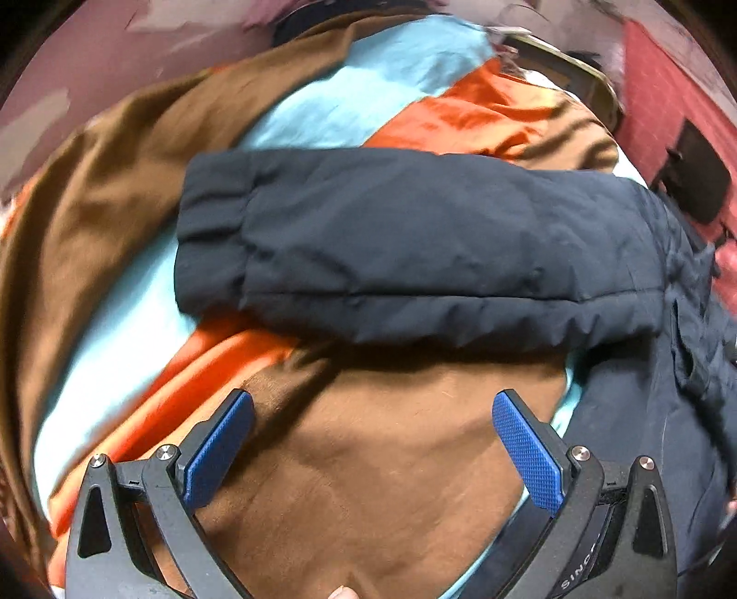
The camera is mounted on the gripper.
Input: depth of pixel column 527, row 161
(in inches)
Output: 10.1 in.
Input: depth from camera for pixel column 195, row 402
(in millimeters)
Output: 132 mm.
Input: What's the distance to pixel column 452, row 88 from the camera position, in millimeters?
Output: 288 mm.
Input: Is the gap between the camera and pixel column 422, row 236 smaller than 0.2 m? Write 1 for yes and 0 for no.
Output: 1
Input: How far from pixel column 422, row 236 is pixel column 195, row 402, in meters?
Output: 0.160 m.
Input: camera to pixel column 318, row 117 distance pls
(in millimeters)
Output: 190 mm.
